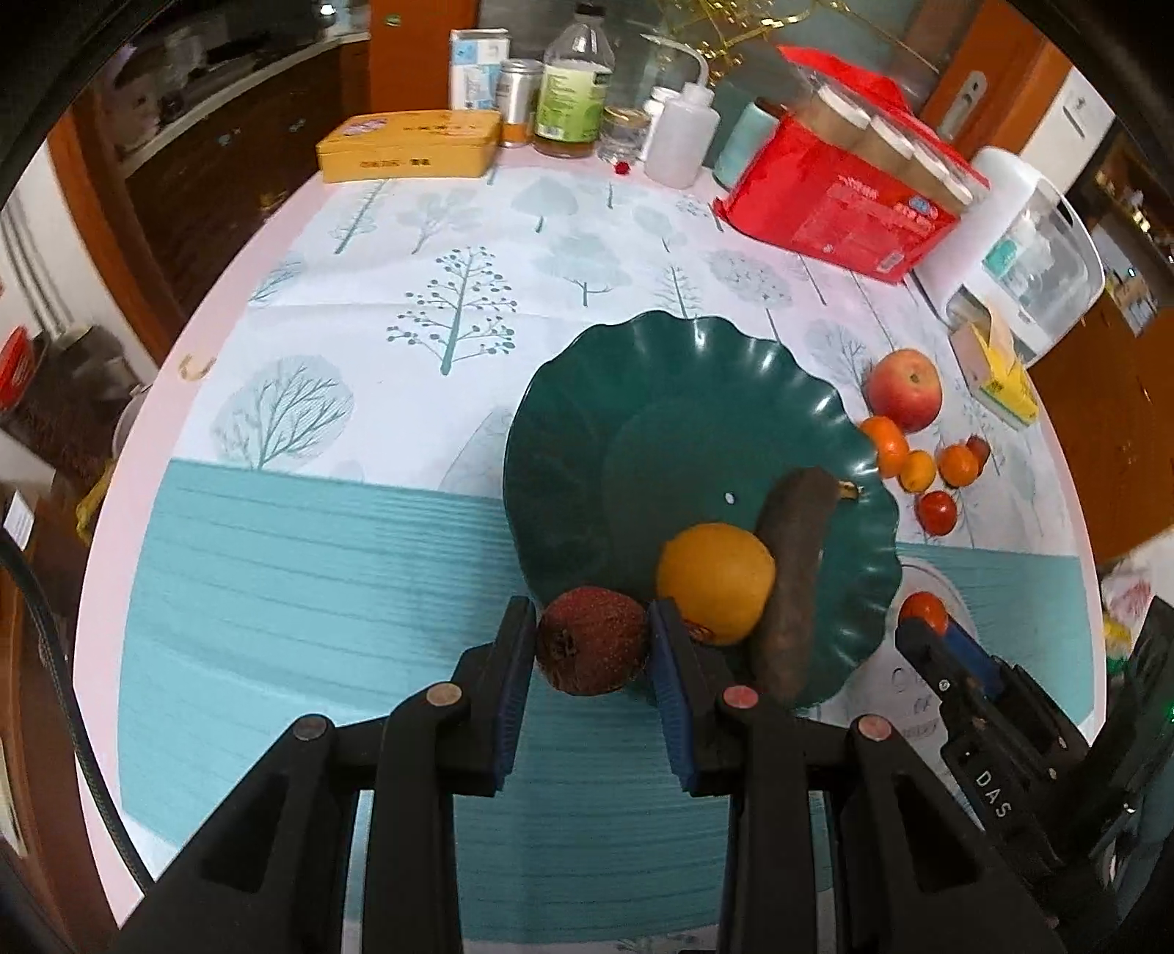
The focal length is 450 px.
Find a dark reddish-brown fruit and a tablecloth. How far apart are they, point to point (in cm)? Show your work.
Dark reddish-brown fruit: at (592, 641), depth ≈ 11.4 cm
Tablecloth: at (412, 294), depth ≈ 27.4 cm
Difference across the image ≈ 21.6 cm
Depth difference = 27.4 − 11.4 = 16.0 cm
Distance = √(difference across the image² + depth difference²) = √(21.6² + 16.0²) = 26.9 cm
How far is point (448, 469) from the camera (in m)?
0.227
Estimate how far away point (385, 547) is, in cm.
20.5
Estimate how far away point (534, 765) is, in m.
0.177
